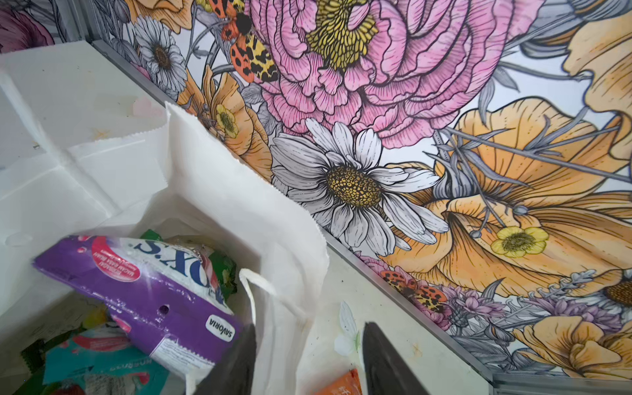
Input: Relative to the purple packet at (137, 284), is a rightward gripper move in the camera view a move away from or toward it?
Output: away from
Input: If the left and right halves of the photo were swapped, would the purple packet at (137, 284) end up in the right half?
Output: yes
